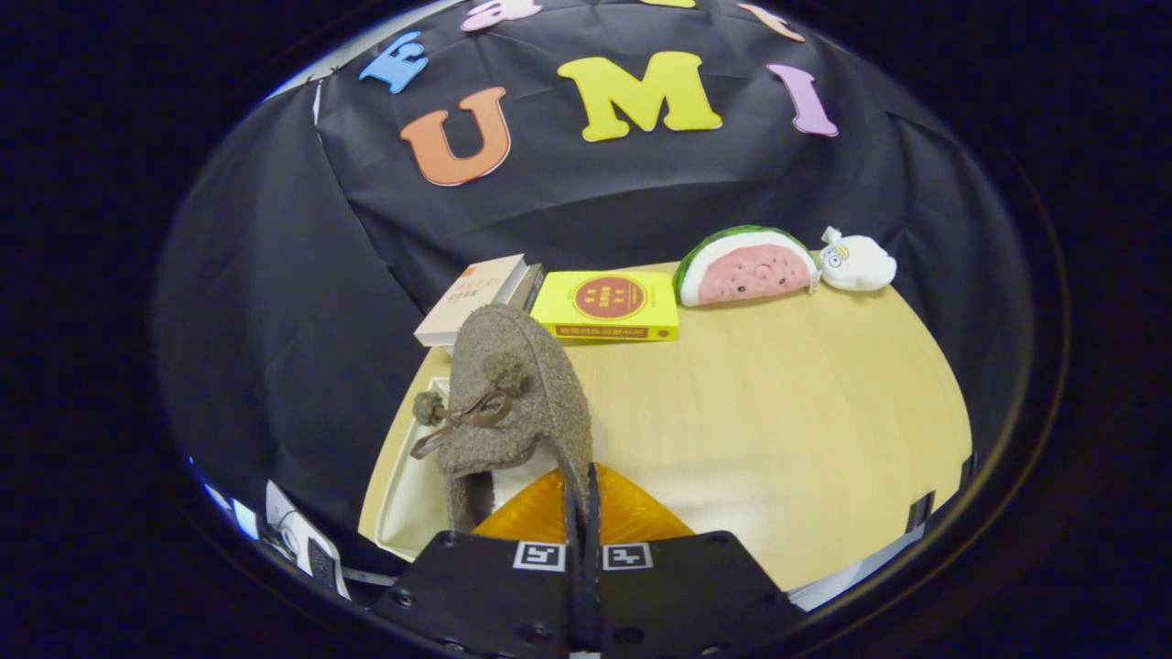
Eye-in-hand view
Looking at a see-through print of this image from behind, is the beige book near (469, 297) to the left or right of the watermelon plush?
right
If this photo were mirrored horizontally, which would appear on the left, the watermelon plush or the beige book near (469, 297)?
the watermelon plush
